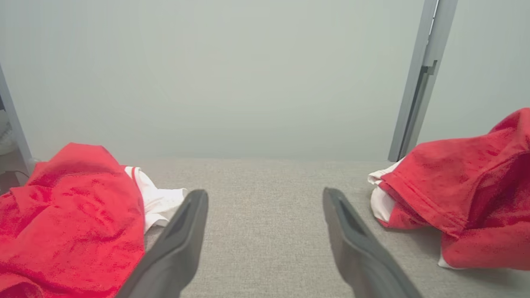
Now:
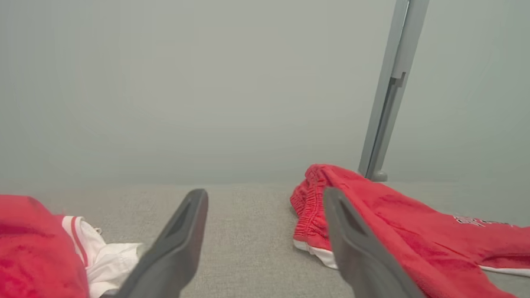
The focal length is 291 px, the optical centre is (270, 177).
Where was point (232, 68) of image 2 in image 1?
[267, 58]
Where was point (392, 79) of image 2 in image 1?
[424, 67]
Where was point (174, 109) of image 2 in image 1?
[215, 96]
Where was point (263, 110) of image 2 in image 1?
[295, 98]
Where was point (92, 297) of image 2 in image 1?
[147, 224]
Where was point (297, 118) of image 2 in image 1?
[327, 106]
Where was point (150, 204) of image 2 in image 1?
[192, 169]
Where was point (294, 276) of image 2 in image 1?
[311, 223]
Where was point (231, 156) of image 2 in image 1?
[264, 140]
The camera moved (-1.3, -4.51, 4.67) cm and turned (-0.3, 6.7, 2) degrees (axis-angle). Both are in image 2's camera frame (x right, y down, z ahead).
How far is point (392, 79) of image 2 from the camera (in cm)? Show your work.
In image 1: (424, 67)
Lens distortion: small
Corrected for the turn = (424, 67) rotated by (0.3, -6.7, -2) degrees = (379, 66)
Shift in x = 379 - 392 = -13 px
Pixels from centre = 379 - 270 = 109 px
Depth = (focal length * move right - pixels from centre * move ahead) / shift = (291 * (-1.3) - 109 * 4.67) / (-13) = (-378.3 - 509.03) / (-13) = -887.33 / (-13) = 68.3 cm
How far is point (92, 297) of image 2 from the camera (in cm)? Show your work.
In image 1: (147, 224)
Lens distortion: small
Corrected for the turn = (147, 224) rotated by (0.3, -6.7, -2) degrees = (107, 230)
Shift in y = 230 - 297 = -67 px
Pixels from centre = 230 - 177 = 53 px
Depth = (focal length * move down - pixels from centre * move ahead) / shift = (291 * (-4.51) - 53 * 4.67) / (-67) = (-1312.41 - 247.51) / (-67) = -1559.92 / (-67) = 23.3 cm
